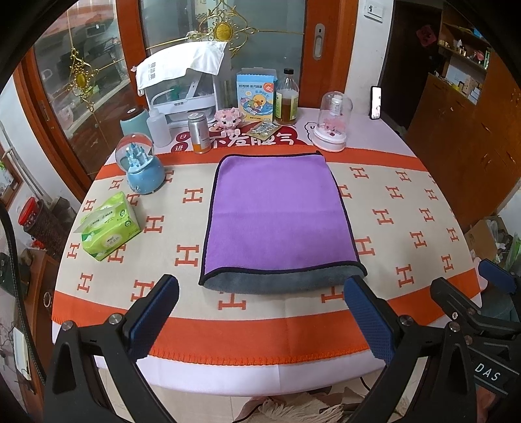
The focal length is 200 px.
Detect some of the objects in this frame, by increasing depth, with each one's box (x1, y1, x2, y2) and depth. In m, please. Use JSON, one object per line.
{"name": "green tissue pack", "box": [75, 191, 141, 261], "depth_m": 0.324}
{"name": "blue snow globe", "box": [115, 133, 165, 195], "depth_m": 0.379}
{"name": "purple towel", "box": [200, 153, 367, 293], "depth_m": 0.395}
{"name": "white towel", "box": [136, 41, 227, 95], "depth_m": 0.420}
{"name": "silver beverage can", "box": [188, 112, 211, 153], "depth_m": 0.456}
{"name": "white plastic bottle", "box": [147, 107, 172, 147], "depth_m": 0.504}
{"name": "blue cartoon box", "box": [236, 68, 277, 122], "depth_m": 0.535}
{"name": "brown liquid bottle", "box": [275, 69, 299, 125], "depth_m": 0.537}
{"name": "pink toy figurine", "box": [215, 108, 244, 137], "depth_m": 0.544}
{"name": "smartphone", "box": [370, 86, 381, 119], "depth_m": 0.627}

